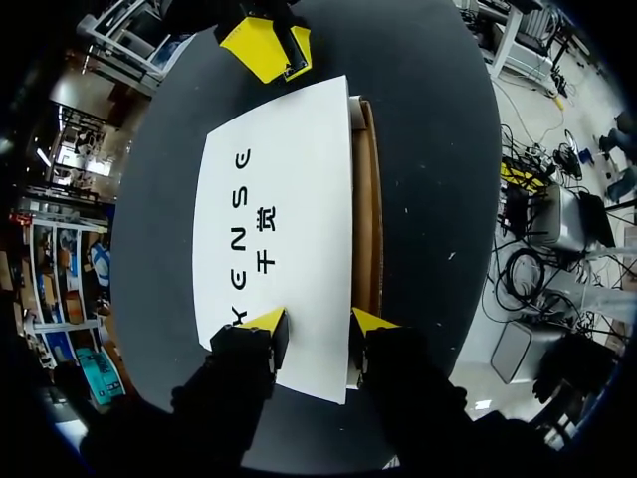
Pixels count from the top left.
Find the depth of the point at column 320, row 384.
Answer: 0.094 meters
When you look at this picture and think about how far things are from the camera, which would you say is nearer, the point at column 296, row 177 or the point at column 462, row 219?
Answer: the point at column 296, row 177
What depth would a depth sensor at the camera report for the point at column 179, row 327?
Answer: 0.213 meters
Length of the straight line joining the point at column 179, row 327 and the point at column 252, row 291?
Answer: 0.197 meters
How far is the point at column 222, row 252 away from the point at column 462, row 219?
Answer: 0.172 meters
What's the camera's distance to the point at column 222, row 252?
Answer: 0.131 meters
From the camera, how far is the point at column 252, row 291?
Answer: 0.116 meters
